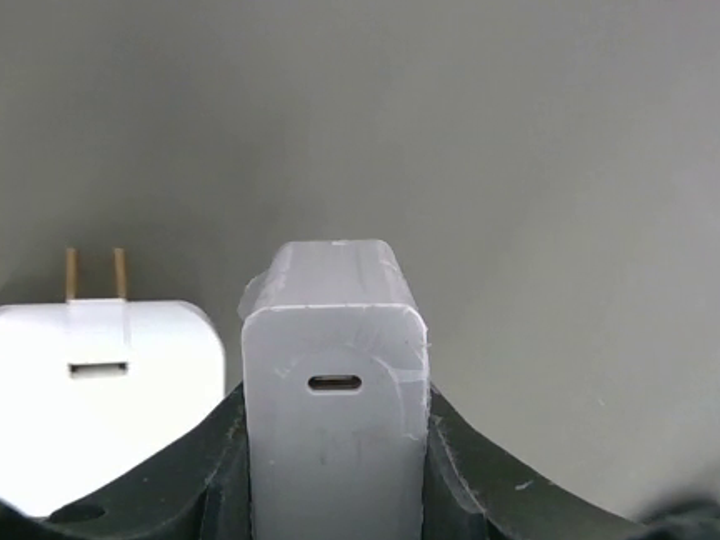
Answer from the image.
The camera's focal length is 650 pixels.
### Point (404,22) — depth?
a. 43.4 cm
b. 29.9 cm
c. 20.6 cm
c. 20.6 cm

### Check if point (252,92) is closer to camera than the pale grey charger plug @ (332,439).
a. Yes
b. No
b. No

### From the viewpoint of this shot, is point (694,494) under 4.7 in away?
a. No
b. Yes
a. No

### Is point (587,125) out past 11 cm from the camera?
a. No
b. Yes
b. Yes

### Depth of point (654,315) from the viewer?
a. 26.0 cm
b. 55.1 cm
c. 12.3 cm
a. 26.0 cm

